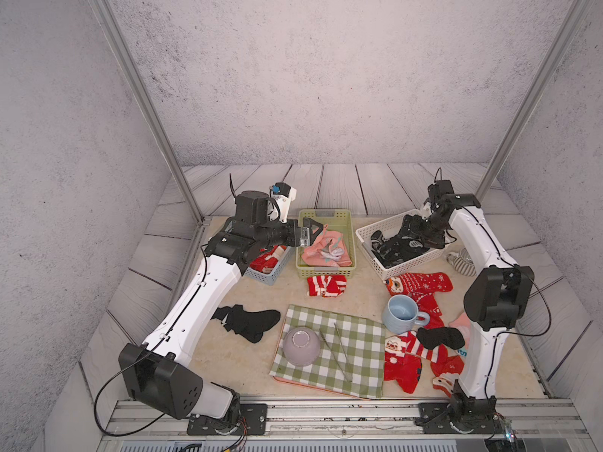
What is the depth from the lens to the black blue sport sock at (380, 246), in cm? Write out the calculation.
Edges: (370, 236), (391, 257)
Real size ~ 11.1 cm
Size in the image = sqrt((391 - 370)**2 + (257 - 236)**2) = 30 px
Focal length ~ 280 px
Depth = focal length * real size / size in the image = 280 * 11.1 / 30 = 103.6 cm
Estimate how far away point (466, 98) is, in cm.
90.0
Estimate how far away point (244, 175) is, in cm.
111.9
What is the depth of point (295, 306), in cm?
94.4
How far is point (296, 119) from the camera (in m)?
0.955
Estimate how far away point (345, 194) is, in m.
1.191
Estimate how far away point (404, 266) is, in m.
1.008
